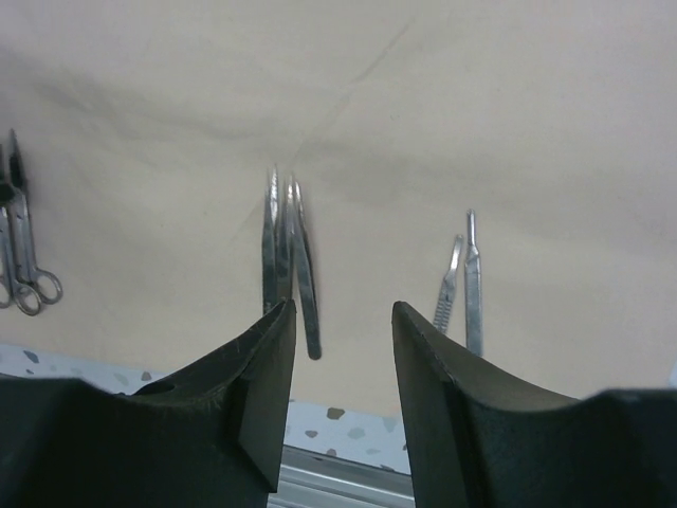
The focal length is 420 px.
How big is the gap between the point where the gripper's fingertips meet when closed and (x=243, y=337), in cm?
4.9

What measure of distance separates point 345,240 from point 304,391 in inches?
5.08

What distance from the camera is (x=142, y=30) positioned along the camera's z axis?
0.259 meters

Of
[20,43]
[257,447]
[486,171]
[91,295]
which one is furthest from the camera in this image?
[91,295]

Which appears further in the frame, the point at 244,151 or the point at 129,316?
the point at 129,316

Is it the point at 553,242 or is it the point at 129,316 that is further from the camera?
the point at 129,316

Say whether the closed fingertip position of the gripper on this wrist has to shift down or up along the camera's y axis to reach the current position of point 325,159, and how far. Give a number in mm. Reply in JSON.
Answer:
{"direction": "up", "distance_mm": 83}

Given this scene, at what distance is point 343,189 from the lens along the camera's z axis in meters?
0.270

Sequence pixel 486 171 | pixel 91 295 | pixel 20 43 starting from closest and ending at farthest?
pixel 486 171
pixel 20 43
pixel 91 295

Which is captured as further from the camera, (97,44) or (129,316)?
(129,316)

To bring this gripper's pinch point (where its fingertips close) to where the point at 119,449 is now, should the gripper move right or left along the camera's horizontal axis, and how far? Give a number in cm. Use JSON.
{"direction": "left", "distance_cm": 2.1}

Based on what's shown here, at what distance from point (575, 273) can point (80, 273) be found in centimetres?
36.2

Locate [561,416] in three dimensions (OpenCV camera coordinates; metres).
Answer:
(0.021, 0.015, 0.040)

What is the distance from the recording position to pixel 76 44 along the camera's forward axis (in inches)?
10.55

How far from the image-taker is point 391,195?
10.50 inches

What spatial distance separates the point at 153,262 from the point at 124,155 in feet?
0.261

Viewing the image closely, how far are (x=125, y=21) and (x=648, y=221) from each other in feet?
1.134

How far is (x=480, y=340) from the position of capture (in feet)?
0.948

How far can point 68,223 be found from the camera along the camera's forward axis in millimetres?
313

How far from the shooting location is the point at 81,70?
0.895ft

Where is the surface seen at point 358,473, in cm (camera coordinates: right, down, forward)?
(0.9, 17.9, 34.8)

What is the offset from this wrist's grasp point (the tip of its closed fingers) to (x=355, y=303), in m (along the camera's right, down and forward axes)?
(0.008, 0.012, 0.146)

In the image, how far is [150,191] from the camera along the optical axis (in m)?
0.293

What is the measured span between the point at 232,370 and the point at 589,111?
0.245 metres

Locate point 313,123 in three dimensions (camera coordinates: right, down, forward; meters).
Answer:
(-0.021, -0.086, 0.260)

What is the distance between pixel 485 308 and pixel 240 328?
179 millimetres

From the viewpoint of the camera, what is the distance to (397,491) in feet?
1.132
